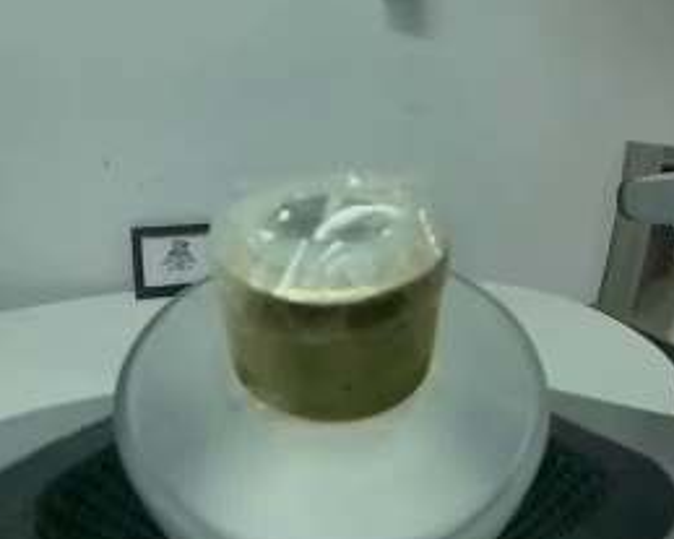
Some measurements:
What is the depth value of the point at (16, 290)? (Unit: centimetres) Approx. 54.0 cm
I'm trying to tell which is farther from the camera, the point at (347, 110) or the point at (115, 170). The point at (347, 110)
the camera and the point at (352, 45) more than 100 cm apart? No
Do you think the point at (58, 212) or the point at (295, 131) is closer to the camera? The point at (58, 212)
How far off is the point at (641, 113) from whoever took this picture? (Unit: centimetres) Approx. 117.6 cm
